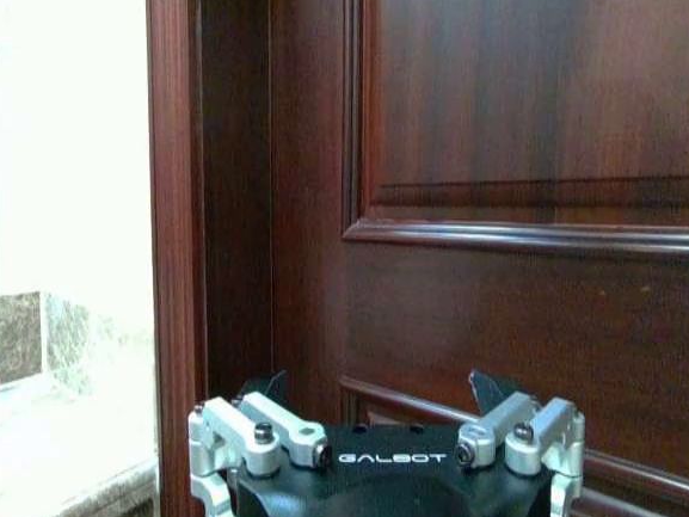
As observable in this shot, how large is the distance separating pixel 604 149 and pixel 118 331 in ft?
1.886

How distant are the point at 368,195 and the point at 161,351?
0.902ft

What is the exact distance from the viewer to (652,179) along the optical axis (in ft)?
0.910

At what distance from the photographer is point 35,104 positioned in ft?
2.285

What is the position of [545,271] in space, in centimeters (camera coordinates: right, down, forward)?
(17.0, 0.8, 32.3)

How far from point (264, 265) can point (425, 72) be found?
26.2cm

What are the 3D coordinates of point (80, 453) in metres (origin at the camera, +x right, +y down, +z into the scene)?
(-0.322, 0.178, 0.491)

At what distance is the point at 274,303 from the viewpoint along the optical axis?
509 millimetres

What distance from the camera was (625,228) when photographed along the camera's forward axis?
289mm

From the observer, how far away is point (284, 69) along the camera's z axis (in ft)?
1.583

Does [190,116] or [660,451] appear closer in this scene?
[660,451]

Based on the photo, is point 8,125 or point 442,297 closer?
point 442,297

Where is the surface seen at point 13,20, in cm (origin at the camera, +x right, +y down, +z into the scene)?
(-55.1, -29.7, 67.3)

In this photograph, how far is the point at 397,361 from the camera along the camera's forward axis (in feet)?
1.342

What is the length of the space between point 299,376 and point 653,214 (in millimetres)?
378

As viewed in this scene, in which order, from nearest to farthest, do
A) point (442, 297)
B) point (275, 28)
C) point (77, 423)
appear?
point (442, 297), point (275, 28), point (77, 423)

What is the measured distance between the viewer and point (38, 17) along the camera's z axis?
0.691m

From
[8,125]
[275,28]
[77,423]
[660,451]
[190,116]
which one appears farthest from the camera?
[8,125]

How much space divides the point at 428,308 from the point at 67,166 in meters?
0.605

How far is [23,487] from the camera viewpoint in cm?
43.7

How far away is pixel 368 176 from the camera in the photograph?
1.385 feet

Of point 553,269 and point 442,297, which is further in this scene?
point 442,297

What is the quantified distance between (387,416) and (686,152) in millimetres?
309
